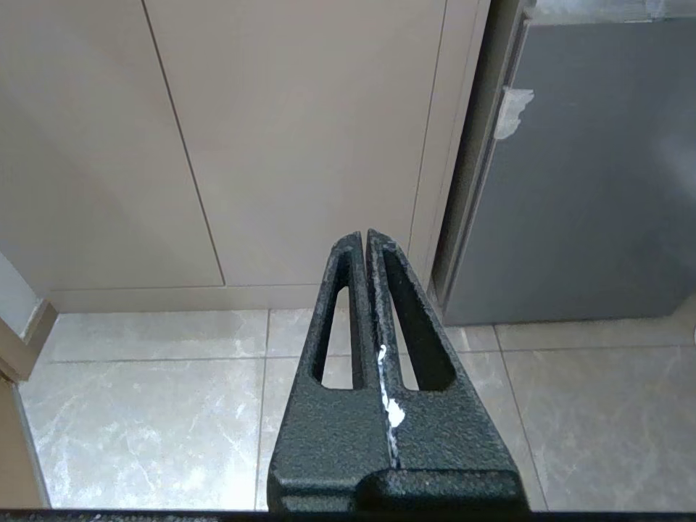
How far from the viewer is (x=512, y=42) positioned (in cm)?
71.9

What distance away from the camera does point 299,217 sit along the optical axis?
3.408 feet

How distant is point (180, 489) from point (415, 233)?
0.745 meters

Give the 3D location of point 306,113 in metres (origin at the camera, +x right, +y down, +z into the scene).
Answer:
(-0.078, -0.266, 0.851)

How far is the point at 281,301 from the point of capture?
1.251m

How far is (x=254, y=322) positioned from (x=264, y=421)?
27.7cm

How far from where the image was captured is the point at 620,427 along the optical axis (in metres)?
1.089

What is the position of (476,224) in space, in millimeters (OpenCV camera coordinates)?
(256, -75, 974)

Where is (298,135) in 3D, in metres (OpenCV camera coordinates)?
(-0.096, -0.236, 0.884)

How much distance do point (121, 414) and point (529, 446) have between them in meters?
0.922

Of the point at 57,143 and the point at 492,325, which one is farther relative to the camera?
the point at 492,325

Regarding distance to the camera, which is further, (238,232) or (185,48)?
(238,232)

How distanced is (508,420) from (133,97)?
1.023 m

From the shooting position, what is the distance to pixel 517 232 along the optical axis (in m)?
0.997

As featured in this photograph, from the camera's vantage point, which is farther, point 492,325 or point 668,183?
point 492,325

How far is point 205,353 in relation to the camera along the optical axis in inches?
46.32

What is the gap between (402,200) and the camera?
102.7 centimetres

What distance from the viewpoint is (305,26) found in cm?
74.0

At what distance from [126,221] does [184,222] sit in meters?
0.124

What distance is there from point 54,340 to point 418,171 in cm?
100.2

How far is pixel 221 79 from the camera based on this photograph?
0.789 meters
